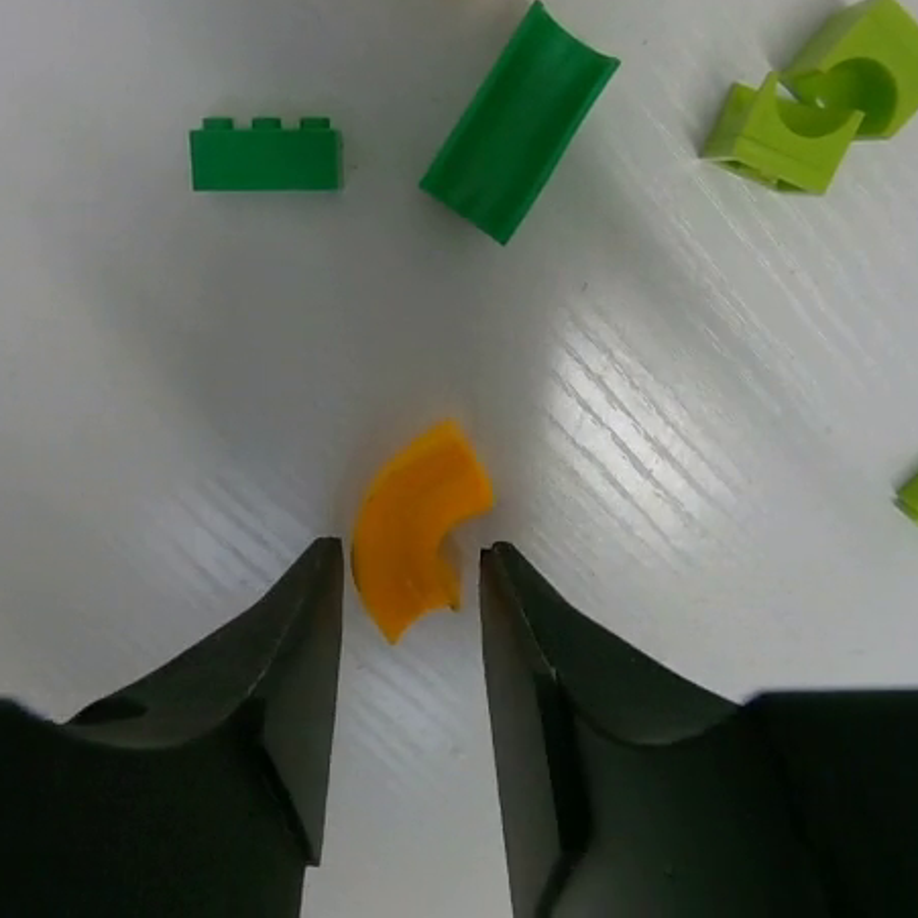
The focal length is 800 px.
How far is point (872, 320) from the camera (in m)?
0.141
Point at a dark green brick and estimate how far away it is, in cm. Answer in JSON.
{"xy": [265, 155], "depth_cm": 12.9}
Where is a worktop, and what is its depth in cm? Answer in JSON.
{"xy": [5, 412], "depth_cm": 14.8}
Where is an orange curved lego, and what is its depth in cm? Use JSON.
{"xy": [416, 526], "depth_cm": 15.0}
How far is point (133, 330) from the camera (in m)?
0.143
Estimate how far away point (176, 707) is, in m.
0.073
